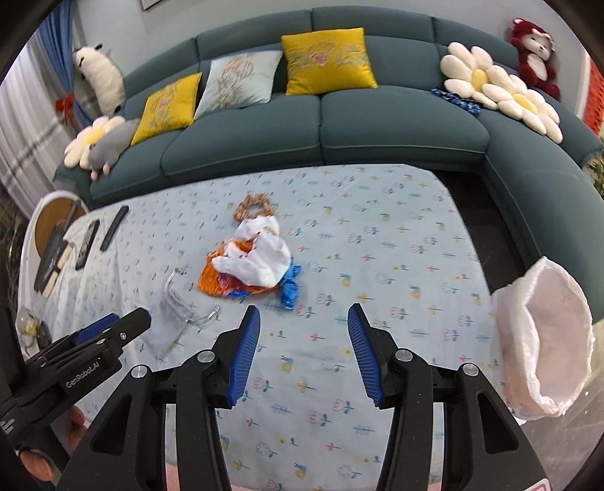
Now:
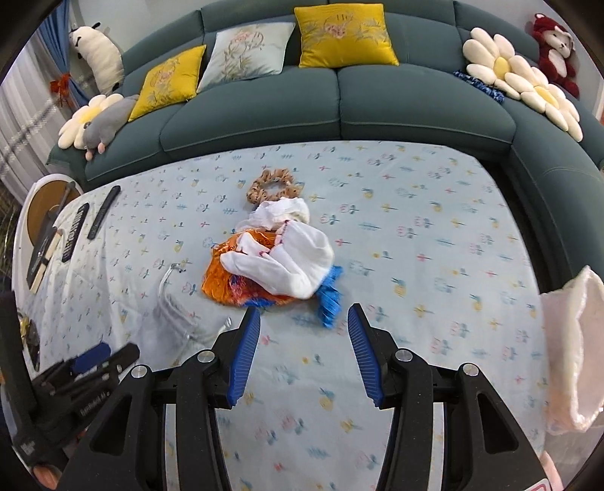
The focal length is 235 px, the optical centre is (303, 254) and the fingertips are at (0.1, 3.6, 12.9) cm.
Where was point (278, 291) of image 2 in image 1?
[251, 283]
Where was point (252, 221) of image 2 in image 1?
[236, 234]
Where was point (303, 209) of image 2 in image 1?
[273, 224]
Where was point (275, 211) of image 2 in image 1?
[252, 226]
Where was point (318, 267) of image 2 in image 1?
[280, 265]
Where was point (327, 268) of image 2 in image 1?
[287, 265]
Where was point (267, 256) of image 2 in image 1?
[244, 258]
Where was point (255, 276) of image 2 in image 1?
[236, 273]
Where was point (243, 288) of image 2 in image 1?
[228, 283]
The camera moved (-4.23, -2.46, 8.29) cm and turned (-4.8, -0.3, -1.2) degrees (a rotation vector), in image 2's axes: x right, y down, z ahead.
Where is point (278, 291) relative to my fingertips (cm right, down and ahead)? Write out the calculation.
In image 1: (251, 283)
Lens distortion: small
With the camera's turn undone = (251, 283) rotated by (4.8, 0.3, 1.2) degrees = (252, 262)
Disparity in y = 262 - 291 = -29 px
Pixels from centre = 262 - 254 = 8 px
Depth = (focal length · move down - pixels from centre · move ahead) / disparity = (235 · (-2.46) - 8 · 8.29) / (-29) = (-578.1 - 66.32) / (-29) = -644.42 / (-29) = 22.2 cm
Right of the camera = (x - centre x) · depth / focal length = (278 - 303) · 22.2 / 235 = -2.4 cm
Down from the camera = (y - centre y) · depth / focal length = (291 - 254) · 22.2 / 235 = 3.5 cm
Offset = (right, down, depth) - fingertips = (-2.4, 3.5, 22.2) - (0.1, 3.6, 12.9) = (-2.5, -0.1, 9.3) cm
Between the fingers? no
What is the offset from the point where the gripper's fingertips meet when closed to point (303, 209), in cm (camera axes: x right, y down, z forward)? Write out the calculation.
In image 1: (273, 224)
Lens distortion: small
With the camera's turn undone = (273, 224) rotated by (4.8, 0.3, 1.2) degrees = (275, 203)
Disparity in x = 275 - 303 = -28 px
Pixels from centre = 275 - 303 = -28 px
Depth = (focal length · move right - pixels from centre · move ahead) / disparity = (235 · (-4.23) - (-28) · 8.29) / (-28) = (-994.05 - (-232.12)) / (-28) = -761.93 / (-28) = 27.2 cm
Right of the camera = (x - centre x) · depth / focal length = (303 - 303) · 27.2 / 235 = 0.0 cm
Down from the camera = (y - centre y) · depth / focal length = (209 - 254) · 27.2 / 235 = -5.2 cm
Offset = (right, down, depth) - fingertips = (0.0, -5.2, 27.2) - (0.1, 3.6, 12.9) = (-0.1, -8.8, 14.3) cm
Between the fingers? no
